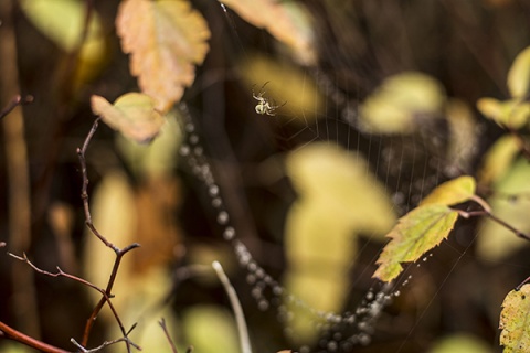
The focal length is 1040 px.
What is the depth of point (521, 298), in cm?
35.3
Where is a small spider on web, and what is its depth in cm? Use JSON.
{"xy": [265, 103], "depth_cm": 38.5}
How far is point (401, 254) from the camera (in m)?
0.369
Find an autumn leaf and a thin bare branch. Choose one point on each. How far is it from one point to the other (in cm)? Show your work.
Autumn leaf: pixel (414, 238), depth ≈ 37.4 cm
Thin bare branch: pixel (102, 239), depth ≈ 34.2 cm
Difference in the image plane ≈ 10.7 cm
Depth difference = 37.4 − 34.2 = 3.2 cm
Straight-line distance = √(difference in the image plane² + depth difference²) = √(10.7² + 3.2²) = 11.2 cm
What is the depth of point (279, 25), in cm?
44.7
